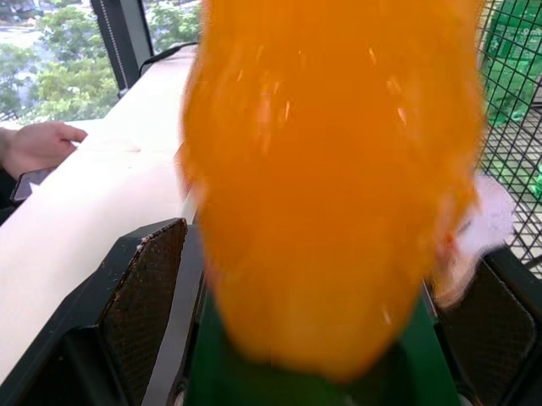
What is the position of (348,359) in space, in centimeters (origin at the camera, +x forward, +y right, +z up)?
(7.0, 1.6, -3.3)

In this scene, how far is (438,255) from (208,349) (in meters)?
0.06

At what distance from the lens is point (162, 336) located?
77 millimetres

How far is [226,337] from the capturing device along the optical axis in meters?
0.08

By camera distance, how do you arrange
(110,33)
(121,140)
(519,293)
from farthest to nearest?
1. (110,33)
2. (121,140)
3. (519,293)

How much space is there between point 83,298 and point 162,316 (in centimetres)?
2.1

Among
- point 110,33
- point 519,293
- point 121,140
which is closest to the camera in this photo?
point 519,293

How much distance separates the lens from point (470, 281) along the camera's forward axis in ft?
0.23

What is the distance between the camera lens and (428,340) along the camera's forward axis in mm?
73

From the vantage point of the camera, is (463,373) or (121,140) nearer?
(463,373)

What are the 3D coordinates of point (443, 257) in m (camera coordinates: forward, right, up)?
(0.072, 0.038, -0.012)

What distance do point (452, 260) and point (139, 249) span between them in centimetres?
6.7

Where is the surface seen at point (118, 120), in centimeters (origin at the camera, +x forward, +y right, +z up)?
(40.0, -18.3, 10.1)

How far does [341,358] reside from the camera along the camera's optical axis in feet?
0.23

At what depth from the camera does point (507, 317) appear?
6.2 cm

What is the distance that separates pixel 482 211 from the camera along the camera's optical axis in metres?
0.07

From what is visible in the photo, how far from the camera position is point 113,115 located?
0.41 metres

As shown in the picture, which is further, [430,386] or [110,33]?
[110,33]

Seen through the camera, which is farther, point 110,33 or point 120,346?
point 110,33

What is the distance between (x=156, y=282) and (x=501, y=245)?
0.246 feet

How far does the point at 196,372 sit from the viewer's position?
0.247 feet
